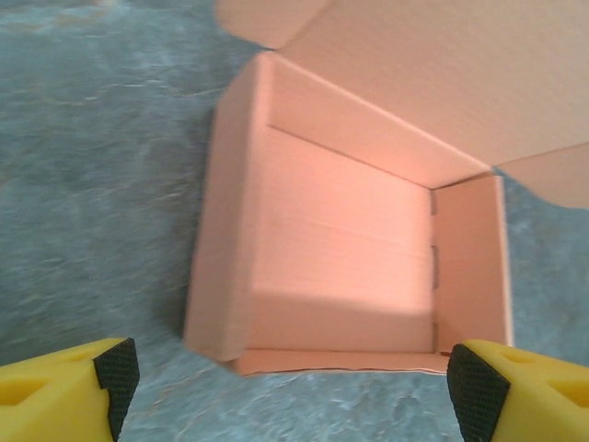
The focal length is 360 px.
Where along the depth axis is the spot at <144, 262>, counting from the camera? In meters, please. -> 0.131 m
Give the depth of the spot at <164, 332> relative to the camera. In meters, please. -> 0.131 m
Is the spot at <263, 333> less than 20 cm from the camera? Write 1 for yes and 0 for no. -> 1
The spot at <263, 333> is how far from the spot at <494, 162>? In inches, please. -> 5.7 in
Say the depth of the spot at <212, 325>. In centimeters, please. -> 10.9 cm
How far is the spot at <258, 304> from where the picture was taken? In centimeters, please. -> 15.3 cm
